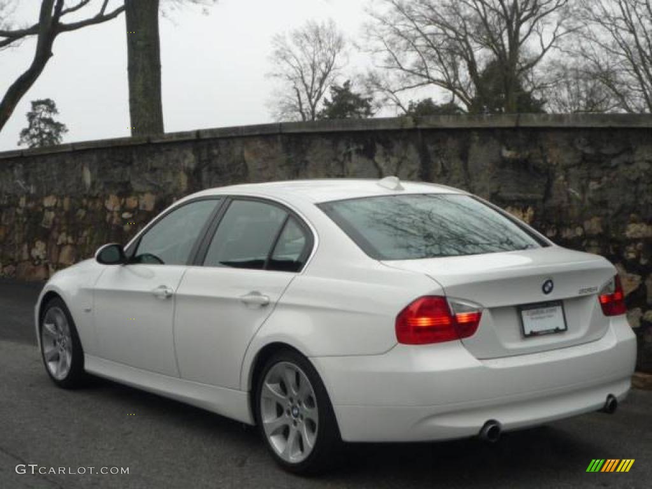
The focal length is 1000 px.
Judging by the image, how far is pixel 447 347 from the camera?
171 inches

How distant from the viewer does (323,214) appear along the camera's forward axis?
16.8 feet

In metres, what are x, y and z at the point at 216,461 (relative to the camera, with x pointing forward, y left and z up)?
(5.14, 0.56, -1.11)

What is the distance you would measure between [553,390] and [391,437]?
2.53 ft

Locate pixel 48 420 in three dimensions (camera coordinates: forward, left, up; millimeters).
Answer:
(6027, 1666, -1057)

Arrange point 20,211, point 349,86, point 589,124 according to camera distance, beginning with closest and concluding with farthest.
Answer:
1. point 589,124
2. point 20,211
3. point 349,86

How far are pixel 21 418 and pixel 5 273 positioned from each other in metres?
9.92

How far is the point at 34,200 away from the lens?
14836mm

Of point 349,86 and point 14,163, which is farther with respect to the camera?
point 349,86

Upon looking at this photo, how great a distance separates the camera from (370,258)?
15.4 feet

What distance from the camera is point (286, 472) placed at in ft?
16.0

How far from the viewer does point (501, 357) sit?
175 inches

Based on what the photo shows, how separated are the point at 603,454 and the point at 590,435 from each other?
42 cm

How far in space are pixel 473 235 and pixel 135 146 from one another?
27.6 ft

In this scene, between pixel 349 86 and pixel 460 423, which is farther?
pixel 349 86

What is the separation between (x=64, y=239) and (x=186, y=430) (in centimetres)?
889

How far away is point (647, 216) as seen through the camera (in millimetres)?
7570

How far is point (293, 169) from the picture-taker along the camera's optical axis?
412 inches

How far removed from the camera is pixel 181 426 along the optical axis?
5902 millimetres

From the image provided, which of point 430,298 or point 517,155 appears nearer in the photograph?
point 430,298

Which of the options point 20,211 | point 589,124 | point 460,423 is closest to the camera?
point 460,423

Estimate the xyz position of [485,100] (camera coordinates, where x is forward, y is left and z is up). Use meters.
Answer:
(47.91, -7.61, 6.89)

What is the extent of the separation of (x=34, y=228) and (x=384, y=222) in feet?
35.1
